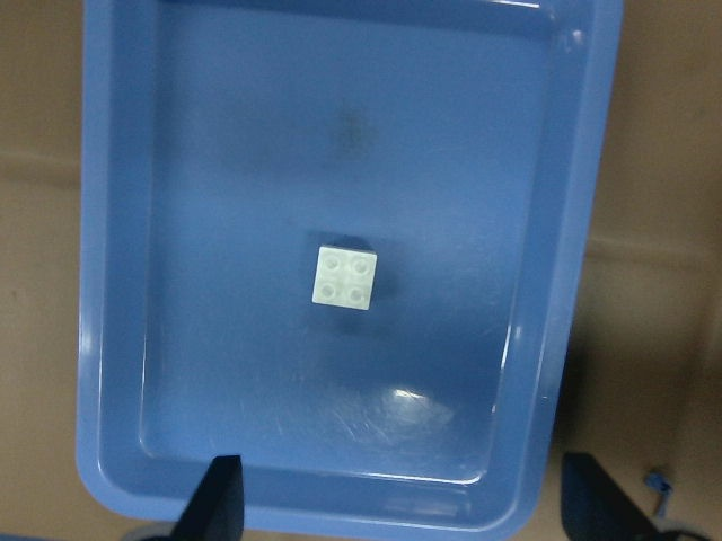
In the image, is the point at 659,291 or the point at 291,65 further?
the point at 659,291

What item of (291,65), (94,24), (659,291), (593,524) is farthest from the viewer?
(659,291)

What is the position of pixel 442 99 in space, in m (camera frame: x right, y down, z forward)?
(0.048, -0.106, 0.320)

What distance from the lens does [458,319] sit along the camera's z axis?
0.34 m

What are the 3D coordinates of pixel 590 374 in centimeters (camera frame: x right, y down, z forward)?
(15.3, 6.9, 35.3)

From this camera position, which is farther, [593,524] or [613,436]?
[613,436]

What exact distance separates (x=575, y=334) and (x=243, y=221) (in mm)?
230

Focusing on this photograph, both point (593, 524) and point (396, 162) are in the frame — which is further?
point (396, 162)

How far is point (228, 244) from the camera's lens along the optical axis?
33.3 cm

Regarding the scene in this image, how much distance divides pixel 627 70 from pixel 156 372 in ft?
1.17

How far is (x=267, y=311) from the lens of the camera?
0.34 metres

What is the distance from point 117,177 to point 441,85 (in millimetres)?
197

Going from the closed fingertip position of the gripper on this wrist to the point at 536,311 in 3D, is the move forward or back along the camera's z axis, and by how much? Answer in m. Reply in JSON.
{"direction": "forward", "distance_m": 0.147}

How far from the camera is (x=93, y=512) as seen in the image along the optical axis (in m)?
0.37

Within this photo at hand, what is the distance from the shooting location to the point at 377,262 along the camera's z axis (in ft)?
1.10

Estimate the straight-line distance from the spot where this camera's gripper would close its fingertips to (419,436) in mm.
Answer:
200

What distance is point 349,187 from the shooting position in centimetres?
32.7

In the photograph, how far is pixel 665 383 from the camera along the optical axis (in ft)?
1.16

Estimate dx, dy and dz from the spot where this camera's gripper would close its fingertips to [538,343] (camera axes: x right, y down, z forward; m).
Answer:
(0.089, -0.016, 0.143)

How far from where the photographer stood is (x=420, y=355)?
1.134ft

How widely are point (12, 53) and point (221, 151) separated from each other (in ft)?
0.45

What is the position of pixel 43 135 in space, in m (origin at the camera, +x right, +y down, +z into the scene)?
(-0.198, -0.085, 0.323)

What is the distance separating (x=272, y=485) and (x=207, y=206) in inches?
7.09

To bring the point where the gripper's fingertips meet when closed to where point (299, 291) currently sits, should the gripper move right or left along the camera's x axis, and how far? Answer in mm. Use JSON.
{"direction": "left", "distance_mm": 54}

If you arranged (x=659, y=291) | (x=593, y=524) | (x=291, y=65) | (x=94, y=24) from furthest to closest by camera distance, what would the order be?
(x=659, y=291) > (x=291, y=65) > (x=94, y=24) > (x=593, y=524)

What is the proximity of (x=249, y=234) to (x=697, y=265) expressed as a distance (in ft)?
0.96

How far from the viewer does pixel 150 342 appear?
0.34 meters
